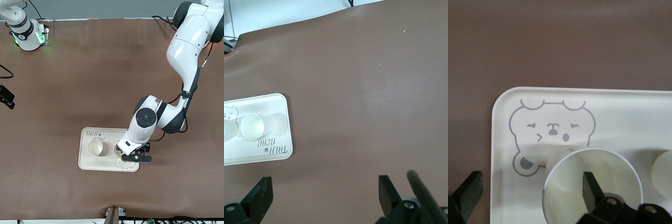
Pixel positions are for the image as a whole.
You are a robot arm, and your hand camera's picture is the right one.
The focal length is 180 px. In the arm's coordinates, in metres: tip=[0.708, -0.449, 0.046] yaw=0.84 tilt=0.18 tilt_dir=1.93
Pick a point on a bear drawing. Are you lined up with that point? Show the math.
Bear drawing: pixel (552, 133)
Where the gripper would land: (531, 170)
Offset right in the picture: about 0.025 m
Offset up in the picture: about 0.043 m
Picture right, in the arm's axes = (cos(yaw), sin(yaw)) = (cos(0.84), sin(0.84)) = (0.667, 0.745)
Picture up, in the arm's axes = (-sin(yaw), cos(yaw)) = (-0.745, 0.667)
Move = offset right * picture right + offset up * picture up = 0.025 * (0.667, 0.745) + 0.043 * (-0.745, 0.667) = (-0.015, 0.047) m
Goal = tip + move = (0.708, -0.449) + (-0.015, 0.047) = (0.693, -0.402) m
Length of the move = sqrt((-0.015)^2 + 0.047^2) = 0.049 m
Lined up (within 0.02 m)? 0.049 >= 0.02, so no
